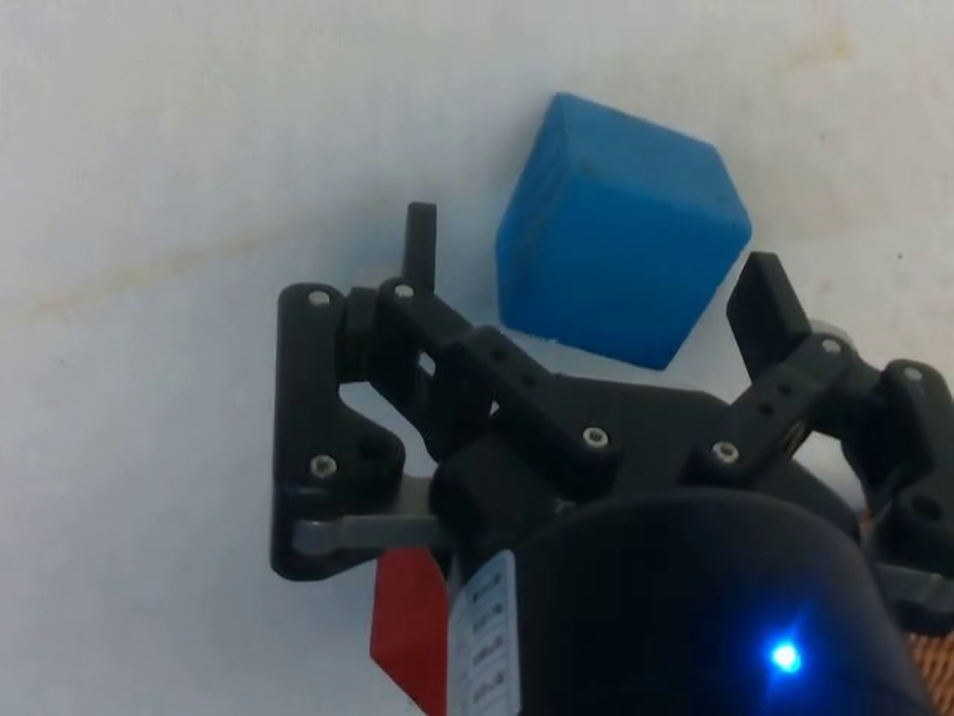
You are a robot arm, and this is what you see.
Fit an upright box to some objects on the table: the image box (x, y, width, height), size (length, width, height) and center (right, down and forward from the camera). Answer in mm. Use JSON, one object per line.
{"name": "blue cube", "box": [496, 94, 255, 276], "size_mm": [49, 49, 52], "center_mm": [36, -37, 249]}

